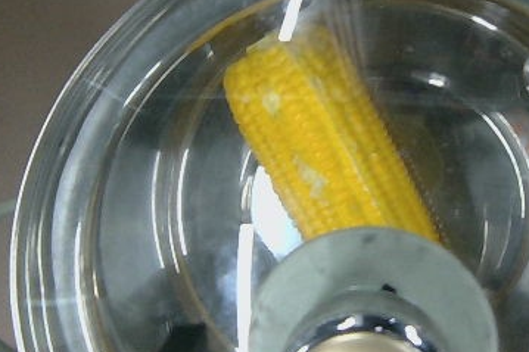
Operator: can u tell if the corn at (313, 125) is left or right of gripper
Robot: left
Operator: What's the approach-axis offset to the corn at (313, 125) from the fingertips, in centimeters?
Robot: approx. 10.5cm
